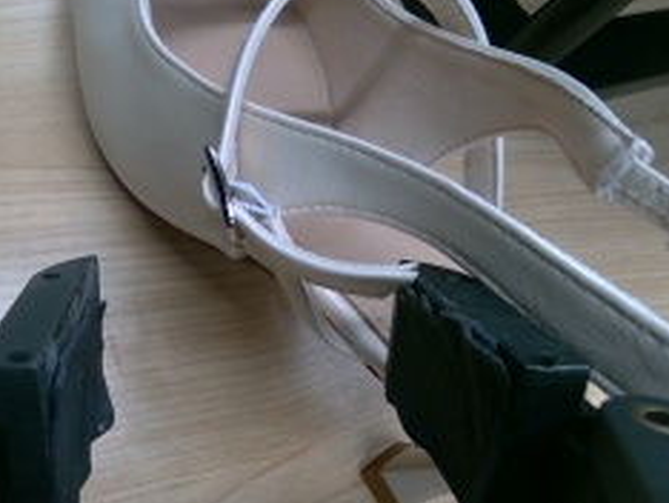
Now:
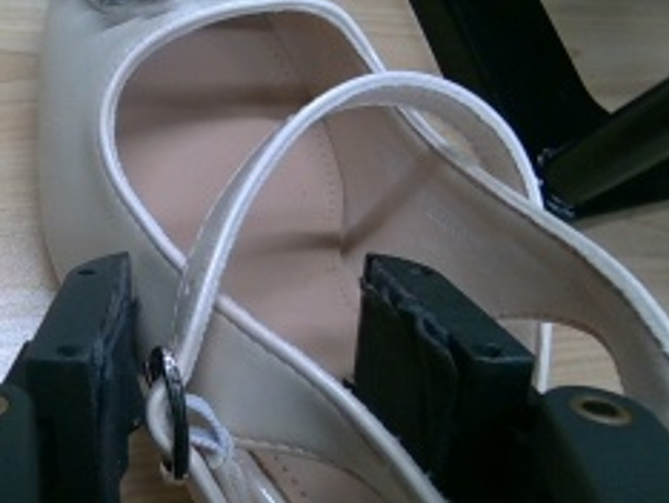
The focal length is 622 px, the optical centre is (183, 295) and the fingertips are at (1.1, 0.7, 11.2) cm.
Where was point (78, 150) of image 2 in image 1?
[118, 36]
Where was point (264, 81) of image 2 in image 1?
out of view
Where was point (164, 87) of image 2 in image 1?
out of view
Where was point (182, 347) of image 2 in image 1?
[222, 140]
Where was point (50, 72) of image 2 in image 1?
out of view
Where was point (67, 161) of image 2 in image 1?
[106, 50]
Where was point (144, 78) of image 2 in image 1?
out of view
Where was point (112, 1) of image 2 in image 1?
out of view
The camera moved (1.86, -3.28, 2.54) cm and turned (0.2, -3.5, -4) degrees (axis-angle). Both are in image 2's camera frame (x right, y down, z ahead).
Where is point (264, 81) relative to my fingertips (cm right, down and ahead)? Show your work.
Same point in image 1: out of view, so can't triangulate
Estimated depth: about 16.1 cm
Right of the camera = (x - centre x) * depth / focal length = (264 - 183) * 16.1 / 622 = 2.1 cm
Down from the camera = (y - centre y) * depth / focal length = (81 - 295) * 16.1 / 622 = -5.5 cm
From the fingertips = (right, down, depth) - fingertips = (2.1, -5.5, 16.1) - (1.1, 0.7, 11.2) = (1.0, -6.2, 4.9) cm
Between the fingers? no
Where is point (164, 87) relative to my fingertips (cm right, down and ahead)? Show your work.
Same point in image 1: out of view, so can't triangulate
Estimated depth: about 15.7 cm
Right of the camera = (x - centre x) * depth / focal length = (164 - 183) * 15.7 / 622 = -0.5 cm
Down from the camera = (y - centre y) * depth / focal length = (87 - 295) * 15.7 / 622 = -5.3 cm
From the fingertips = (right, down, depth) - fingertips = (-0.5, -5.3, 15.7) - (1.1, 0.7, 11.2) = (-1.6, -6.0, 4.5) cm
Between the fingers? no
